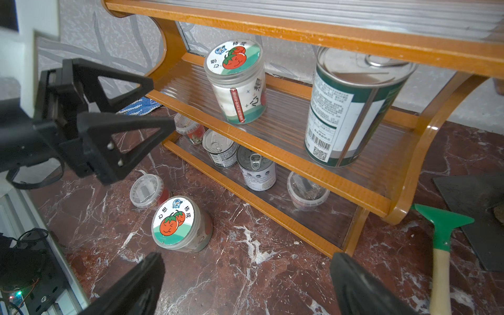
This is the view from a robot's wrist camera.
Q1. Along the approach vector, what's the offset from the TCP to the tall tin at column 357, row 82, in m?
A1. 0.083 metres

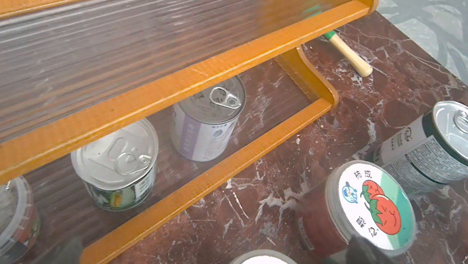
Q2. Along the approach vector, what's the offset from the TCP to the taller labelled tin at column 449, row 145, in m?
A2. 0.164 metres

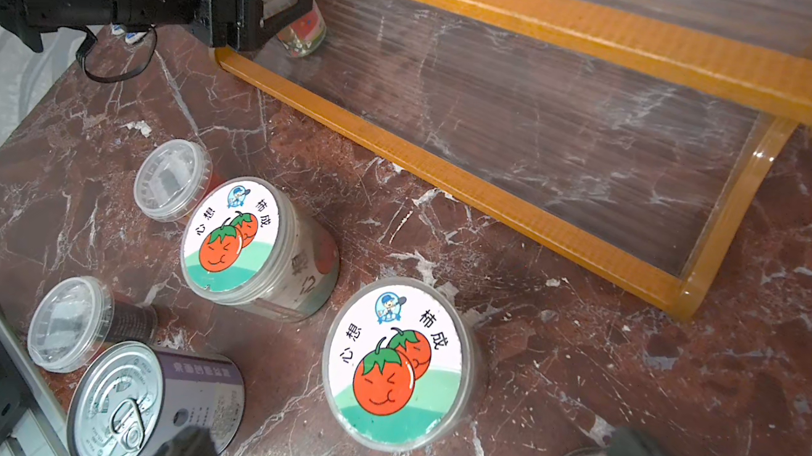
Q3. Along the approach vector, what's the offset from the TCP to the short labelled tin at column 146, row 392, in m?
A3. 0.124 metres

